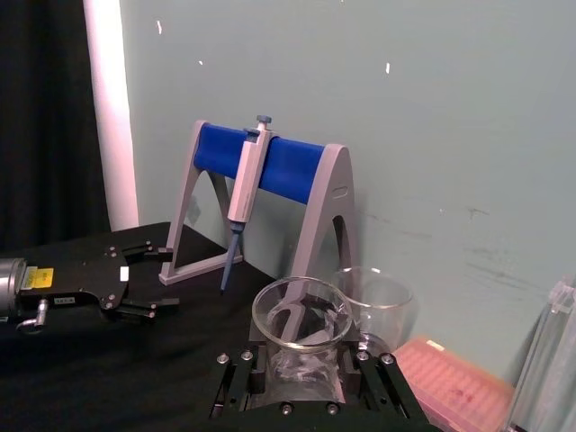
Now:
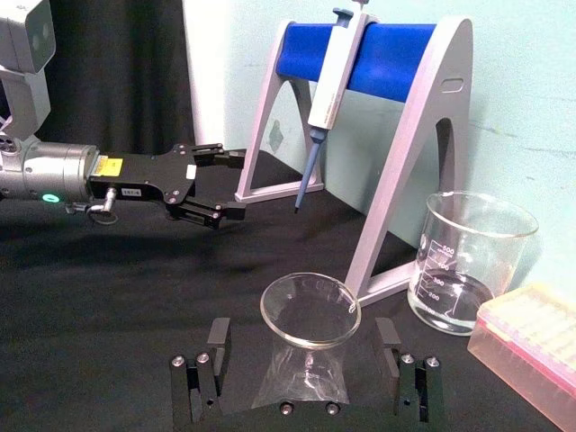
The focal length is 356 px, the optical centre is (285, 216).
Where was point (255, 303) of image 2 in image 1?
[192, 389]
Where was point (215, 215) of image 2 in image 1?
[151, 314]
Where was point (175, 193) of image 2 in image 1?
[111, 297]
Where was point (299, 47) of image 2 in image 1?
[214, 146]
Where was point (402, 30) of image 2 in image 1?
[299, 147]
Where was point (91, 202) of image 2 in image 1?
[19, 315]
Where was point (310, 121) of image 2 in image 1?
[229, 216]
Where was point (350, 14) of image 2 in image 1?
[257, 133]
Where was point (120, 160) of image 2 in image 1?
[50, 270]
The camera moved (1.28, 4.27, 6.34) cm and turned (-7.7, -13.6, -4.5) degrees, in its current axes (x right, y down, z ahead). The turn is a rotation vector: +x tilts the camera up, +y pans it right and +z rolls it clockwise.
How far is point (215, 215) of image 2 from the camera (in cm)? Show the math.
Match in image 1: (151, 314)
Lens distortion: small
With the camera's turn undone = (151, 314) rotated by (7.7, 13.6, 4.5) degrees = (238, 253)
Disparity in y = 253 - 215 = 38 px
Pixels from centre = 253 - 216 = 37 px
Depth = (focal length * move down - pixels from centre * move ahead) / disparity = (356 * 4.27 - 37 * 6.34) / 38 = (1520.12 - 234.58) / 38 = 1285.54 / 38 = 33.8 cm
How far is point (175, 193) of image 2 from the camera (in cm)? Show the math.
Match in image 1: (111, 297)
Lens distortion: small
With the camera's turn undone = (111, 297) rotated by (7.7, 13.6, 4.5) degrees = (205, 234)
Disparity in y = 234 - 193 = 41 px
Pixels from centre = 234 - 216 = 18 px
Depth = (focal length * move down - pixels from centre * move ahead) / disparity = (356 * 4.27 - 18 * 6.34) / 41 = (1520.12 - 114.12) / 41 = 1406 / 41 = 34.3 cm
